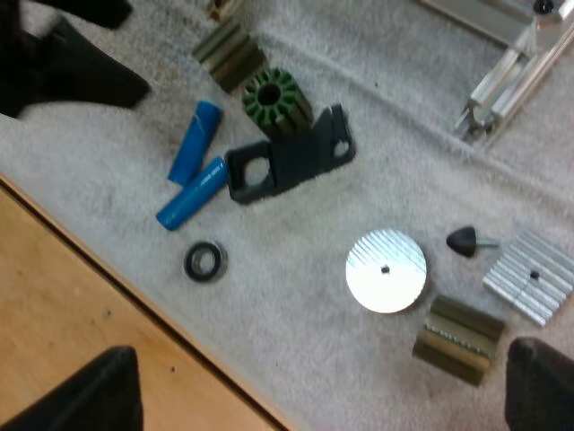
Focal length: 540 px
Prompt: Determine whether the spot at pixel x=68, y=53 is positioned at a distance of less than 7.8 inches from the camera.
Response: no

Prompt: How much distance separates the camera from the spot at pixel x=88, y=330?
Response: 16.5 inches

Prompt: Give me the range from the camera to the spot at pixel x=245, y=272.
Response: 15.3 inches

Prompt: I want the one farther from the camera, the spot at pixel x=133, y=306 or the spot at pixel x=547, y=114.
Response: the spot at pixel x=133, y=306

